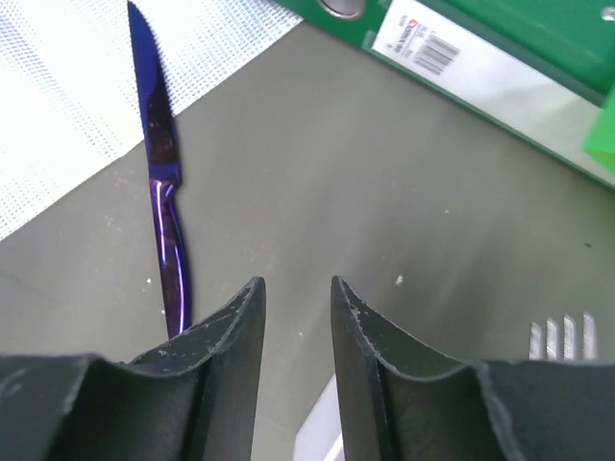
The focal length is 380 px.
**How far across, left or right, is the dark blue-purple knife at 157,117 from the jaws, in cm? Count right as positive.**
-8.8

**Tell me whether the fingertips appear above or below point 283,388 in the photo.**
above

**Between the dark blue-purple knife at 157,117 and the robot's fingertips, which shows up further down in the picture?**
the robot's fingertips

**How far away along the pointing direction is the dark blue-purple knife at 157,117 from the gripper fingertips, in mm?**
122

